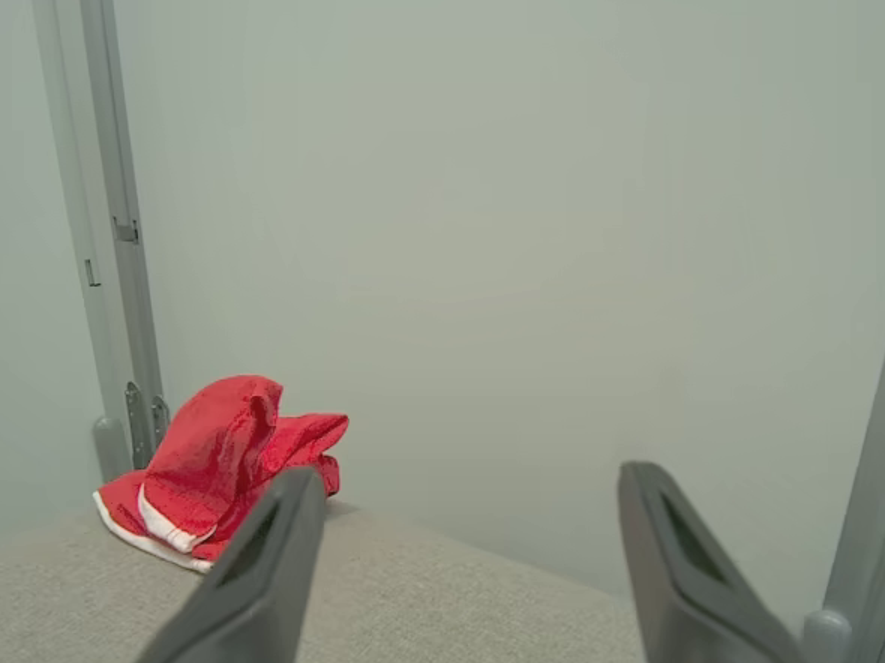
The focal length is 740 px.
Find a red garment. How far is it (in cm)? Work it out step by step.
Position in the image: (180, 503)
Edges: (112, 529), (316, 414)
Size in the image = sqrt((316 - 112)^2 + (529 - 414)^2) = 234 px
Real size ≈ 16.1 cm
Distance = focal length * real size / size in the image = 740 * 16.1 / 234 = 50.9 cm
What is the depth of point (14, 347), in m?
0.932
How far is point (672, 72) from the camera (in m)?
0.601
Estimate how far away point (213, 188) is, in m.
0.950
